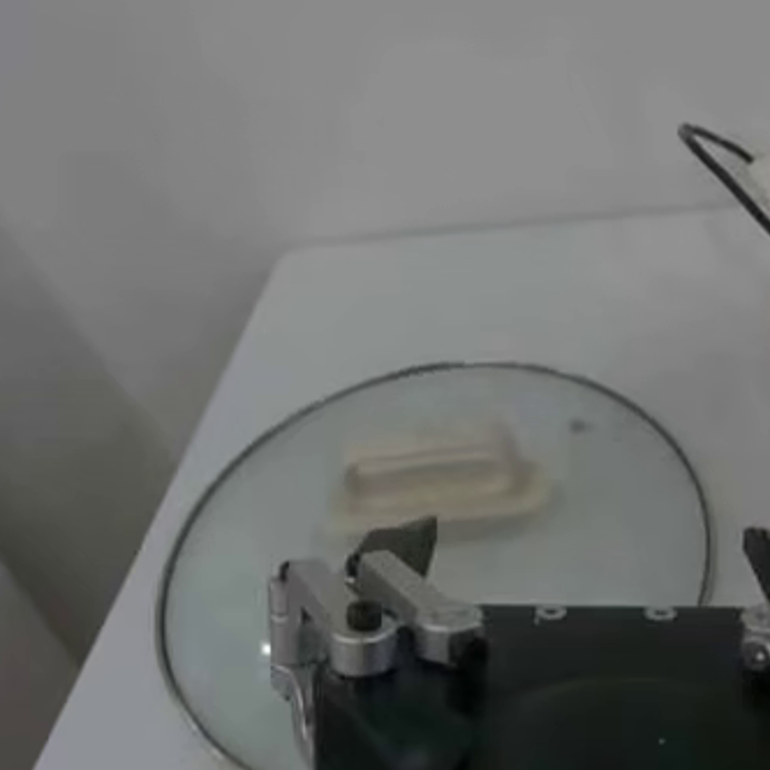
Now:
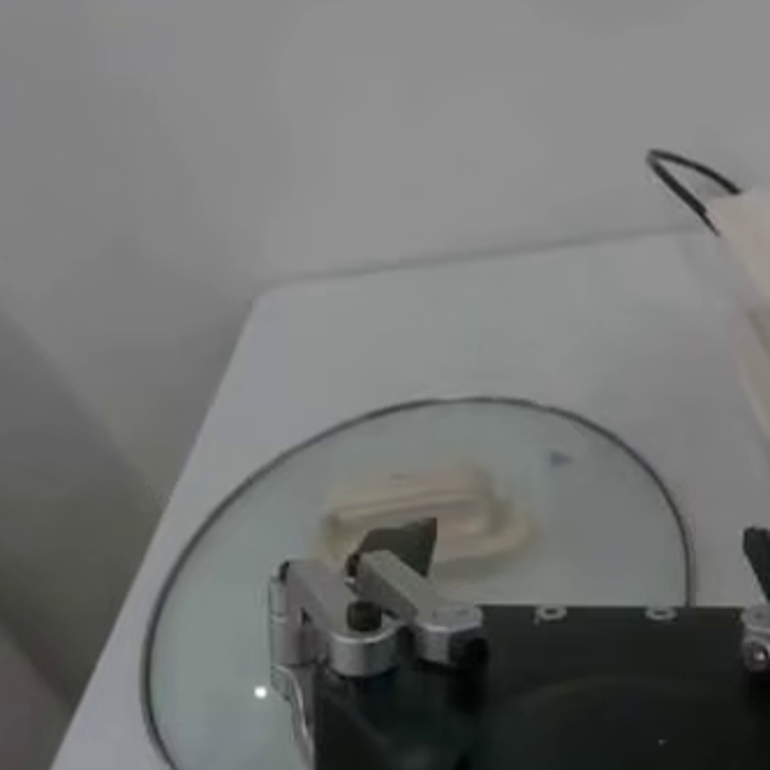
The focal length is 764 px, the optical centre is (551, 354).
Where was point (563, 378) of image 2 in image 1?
[585, 348]
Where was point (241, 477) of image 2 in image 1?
[260, 429]
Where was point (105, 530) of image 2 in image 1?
[118, 485]
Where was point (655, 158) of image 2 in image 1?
[688, 132]
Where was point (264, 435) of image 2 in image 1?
[285, 390]
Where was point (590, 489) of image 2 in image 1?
[611, 456]
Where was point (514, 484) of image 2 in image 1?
[534, 448]
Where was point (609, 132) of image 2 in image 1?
[641, 107]
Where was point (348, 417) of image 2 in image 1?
[368, 376]
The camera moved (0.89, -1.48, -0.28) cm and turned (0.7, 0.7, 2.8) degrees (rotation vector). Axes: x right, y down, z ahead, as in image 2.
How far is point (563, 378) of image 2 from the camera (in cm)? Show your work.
Same point in image 1: (585, 348)
Lens distortion: small
With the camera's turn undone = (585, 348) rotated by (-0.7, -0.7, -2.8) degrees = (576, 356)
Parallax in y = 356 - 378 = -22 px
Pixels from centre = 356 - 354 = 2 px
Depth = (focal length * move down - pixels from centre * move ahead) / parallax = (764 * (-1.48) - 2 * (-0.28)) / (-22) = (-1130.72 - (-0.56)) / (-22) = -1130.16 / (-22) = 51.4 cm
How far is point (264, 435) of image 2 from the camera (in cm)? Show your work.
Same point in image 1: (285, 390)
Lens distortion: small
With the camera's turn undone = (285, 390) rotated by (-0.7, -0.7, -2.8) degrees = (277, 413)
Parallax in y = 413 - 435 = -22 px
Pixels from centre = 413 - 354 = 59 px
Depth = (focal length * move down - pixels from centre * move ahead) / parallax = (764 * (-1.48) - 59 * (-0.28)) / (-22) = (-1130.72 - (-16.52)) / (-22) = -1114.2 / (-22) = 50.6 cm
